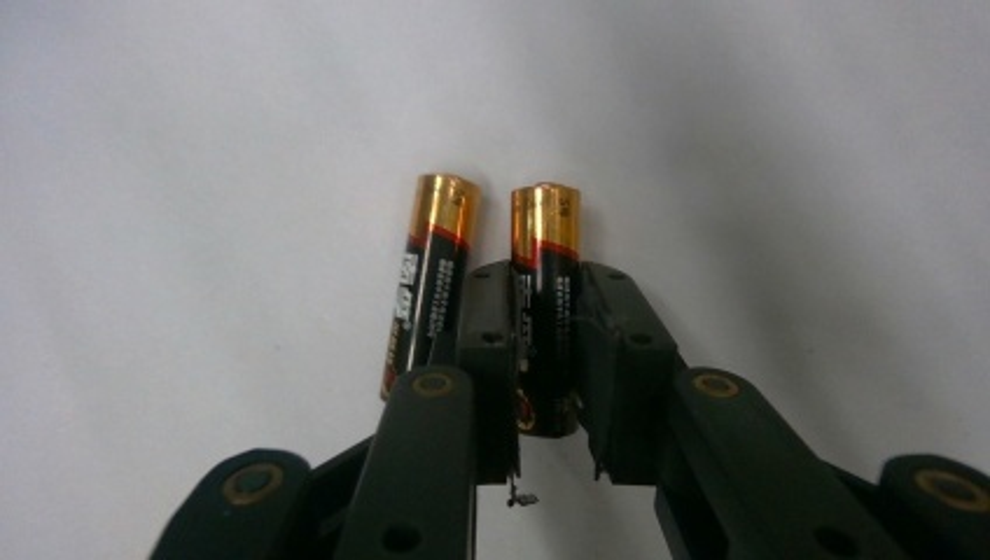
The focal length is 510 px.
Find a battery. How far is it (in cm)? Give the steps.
Location: (547, 201)
Opposite edges: (546, 183), (546, 435)
Apparent size = 435 - 183 = 252 px
True size ~ 4.5 cm
Depth = focal length * true size / apparent size = 510 * 4.5 / 252 = 9.1 cm
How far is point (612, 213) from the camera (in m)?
0.120
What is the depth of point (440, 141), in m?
0.122
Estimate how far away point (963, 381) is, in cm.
11.5
